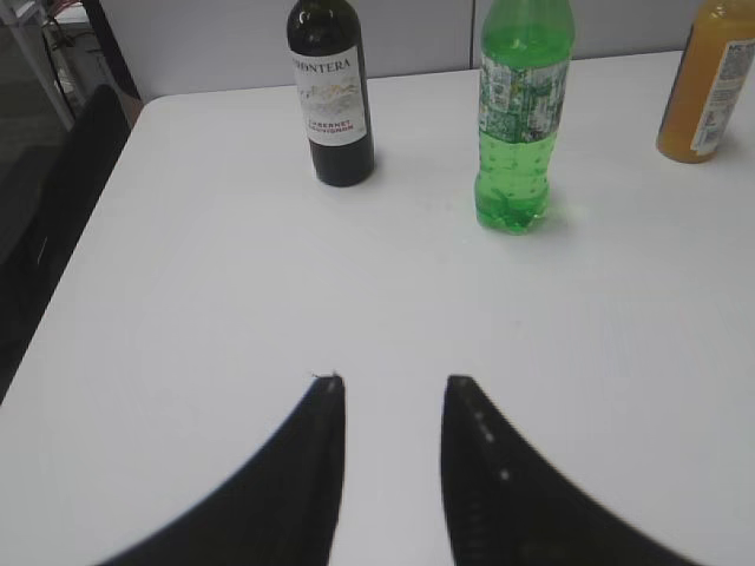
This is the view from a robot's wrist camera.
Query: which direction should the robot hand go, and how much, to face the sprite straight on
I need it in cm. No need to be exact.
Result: You'd go 9 cm right and 3 cm up.
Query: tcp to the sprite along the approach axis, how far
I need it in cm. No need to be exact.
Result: About 31 cm, forward only.
